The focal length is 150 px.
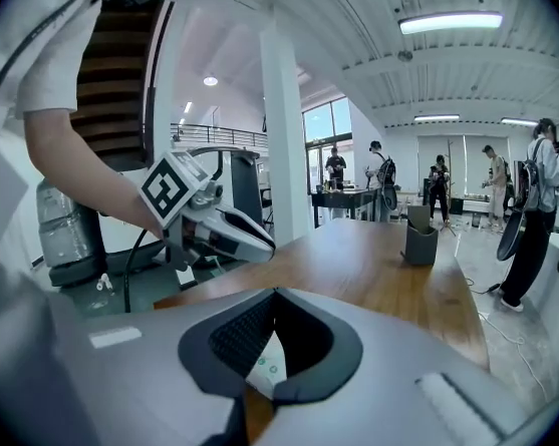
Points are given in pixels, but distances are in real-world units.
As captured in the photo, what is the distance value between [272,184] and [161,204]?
117.7 cm

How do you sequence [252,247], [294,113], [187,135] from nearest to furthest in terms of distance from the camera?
1. [252,247]
2. [294,113]
3. [187,135]

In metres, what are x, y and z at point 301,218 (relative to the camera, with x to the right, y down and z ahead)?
(0.185, -0.033, 1.261)

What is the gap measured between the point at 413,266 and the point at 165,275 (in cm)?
163.3

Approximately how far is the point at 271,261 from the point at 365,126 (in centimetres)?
645.1

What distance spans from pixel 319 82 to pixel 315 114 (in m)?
1.618

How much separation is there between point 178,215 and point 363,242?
622 mm

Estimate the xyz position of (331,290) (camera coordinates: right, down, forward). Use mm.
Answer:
(120, 155, 326)

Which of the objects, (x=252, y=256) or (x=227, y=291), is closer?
(x=252, y=256)

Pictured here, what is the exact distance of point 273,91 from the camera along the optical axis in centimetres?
100.6

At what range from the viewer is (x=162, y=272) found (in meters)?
1.170

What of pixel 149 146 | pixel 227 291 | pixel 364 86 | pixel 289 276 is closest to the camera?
pixel 227 291

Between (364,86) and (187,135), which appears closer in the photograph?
(364,86)

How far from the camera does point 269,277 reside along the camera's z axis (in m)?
0.398

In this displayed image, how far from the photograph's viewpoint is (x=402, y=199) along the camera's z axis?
3743 mm

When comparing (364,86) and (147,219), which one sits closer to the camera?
(147,219)

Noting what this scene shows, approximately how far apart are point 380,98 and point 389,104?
0.464 metres

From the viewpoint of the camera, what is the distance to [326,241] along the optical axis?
0.613 meters

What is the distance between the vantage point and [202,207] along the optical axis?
175mm

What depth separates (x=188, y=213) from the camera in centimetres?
15.4

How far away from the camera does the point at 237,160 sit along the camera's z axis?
4.164ft

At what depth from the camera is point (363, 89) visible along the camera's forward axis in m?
2.326

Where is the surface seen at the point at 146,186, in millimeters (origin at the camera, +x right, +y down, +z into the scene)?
(-158, -41, 141)
